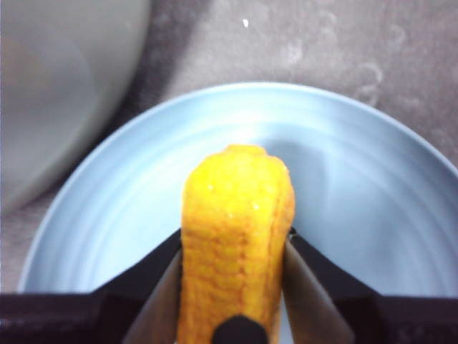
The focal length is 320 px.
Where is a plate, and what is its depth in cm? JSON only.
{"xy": [377, 190], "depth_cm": 13.5}
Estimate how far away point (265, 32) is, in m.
0.179
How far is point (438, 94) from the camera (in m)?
0.146
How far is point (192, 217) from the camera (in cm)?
10.2
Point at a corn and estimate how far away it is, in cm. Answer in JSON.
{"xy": [237, 216], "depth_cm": 9.7}
